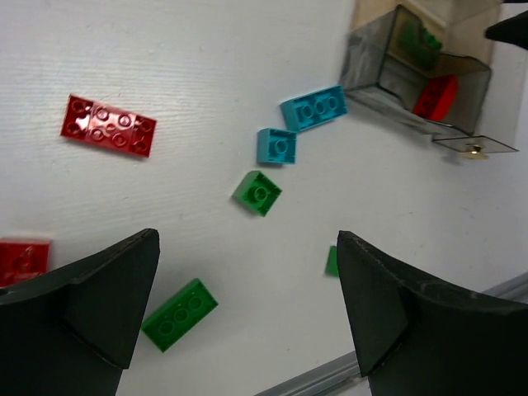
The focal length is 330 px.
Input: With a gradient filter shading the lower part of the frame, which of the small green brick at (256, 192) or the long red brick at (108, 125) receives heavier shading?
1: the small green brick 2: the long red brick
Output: 1: the small green brick
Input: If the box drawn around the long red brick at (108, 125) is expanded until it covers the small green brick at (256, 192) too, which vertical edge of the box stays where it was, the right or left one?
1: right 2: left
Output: 2: left
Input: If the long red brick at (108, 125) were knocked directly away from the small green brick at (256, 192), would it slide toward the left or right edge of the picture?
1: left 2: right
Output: 1: left
